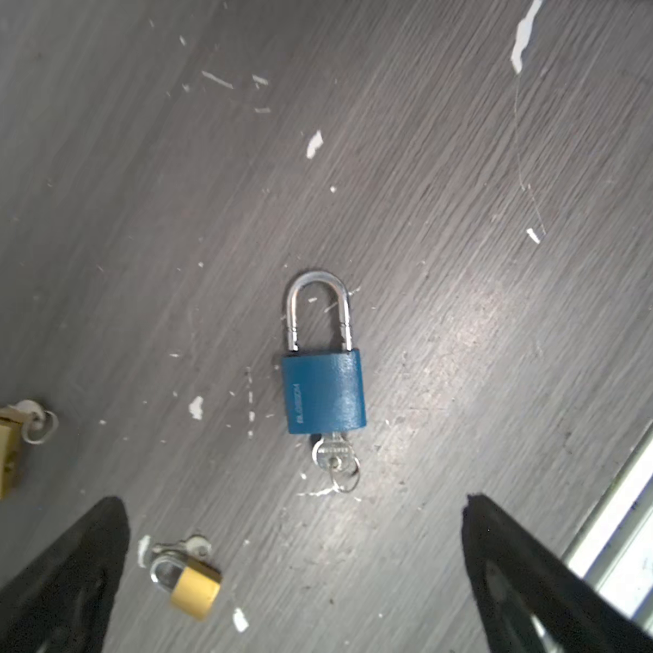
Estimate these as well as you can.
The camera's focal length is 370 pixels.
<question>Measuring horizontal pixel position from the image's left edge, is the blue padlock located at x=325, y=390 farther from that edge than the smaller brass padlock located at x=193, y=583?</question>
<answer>Yes.</answer>
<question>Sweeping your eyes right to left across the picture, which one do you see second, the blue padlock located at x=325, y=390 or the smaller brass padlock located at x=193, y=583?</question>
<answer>The smaller brass padlock.</answer>
